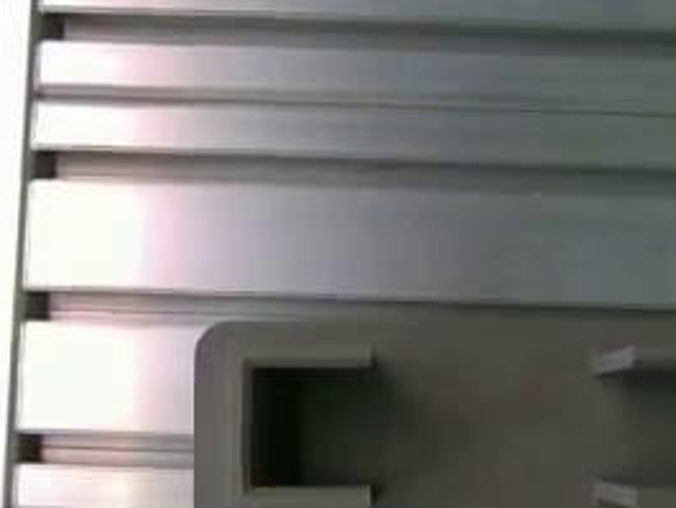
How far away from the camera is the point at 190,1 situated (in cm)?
29.5

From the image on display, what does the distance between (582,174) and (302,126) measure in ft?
0.262

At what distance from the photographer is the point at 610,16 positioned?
0.954ft

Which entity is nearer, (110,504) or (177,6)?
(110,504)

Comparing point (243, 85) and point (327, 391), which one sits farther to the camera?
point (243, 85)

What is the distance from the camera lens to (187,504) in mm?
273

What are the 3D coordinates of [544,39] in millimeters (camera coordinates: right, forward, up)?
(59, 291, 60)

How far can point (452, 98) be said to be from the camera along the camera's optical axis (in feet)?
0.950

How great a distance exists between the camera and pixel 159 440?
0.909ft

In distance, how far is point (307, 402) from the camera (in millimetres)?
270

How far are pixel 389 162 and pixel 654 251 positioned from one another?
0.256ft

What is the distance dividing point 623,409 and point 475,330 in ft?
0.148

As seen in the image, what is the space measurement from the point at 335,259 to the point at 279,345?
0.167ft

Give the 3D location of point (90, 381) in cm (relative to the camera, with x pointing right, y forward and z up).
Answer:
(-6.9, 27.9, -3.6)

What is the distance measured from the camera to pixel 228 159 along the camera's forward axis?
0.950 feet

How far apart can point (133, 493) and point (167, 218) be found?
0.077 m

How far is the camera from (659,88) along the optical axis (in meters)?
0.288

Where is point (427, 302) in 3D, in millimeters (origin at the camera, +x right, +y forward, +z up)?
(25, 281, -14)

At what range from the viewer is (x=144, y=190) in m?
0.287

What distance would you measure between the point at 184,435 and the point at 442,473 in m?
0.071
